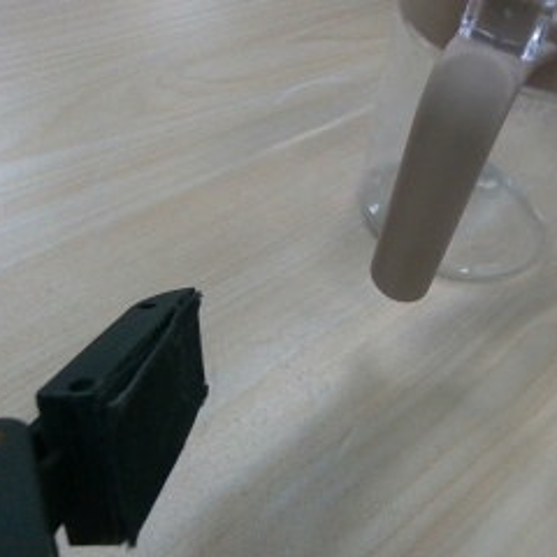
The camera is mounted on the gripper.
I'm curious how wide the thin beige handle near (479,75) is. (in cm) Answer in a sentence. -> The real-world width of the thin beige handle near (479,75) is close to 1.7 cm.
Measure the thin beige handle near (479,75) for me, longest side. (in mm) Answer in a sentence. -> The maximum extent of the thin beige handle near (479,75) is roughly 67 mm.
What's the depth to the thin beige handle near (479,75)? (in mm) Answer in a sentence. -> The thin beige handle near (479,75) lies at roughly 101 mm from the camera.
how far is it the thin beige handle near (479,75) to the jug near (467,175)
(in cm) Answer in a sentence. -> The distance from the thin beige handle near (479,75) to the jug near (467,175) is 2.1 cm.
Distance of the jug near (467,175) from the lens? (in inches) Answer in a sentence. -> The camera is separated from the jug near (467,175) by 4.4 in.
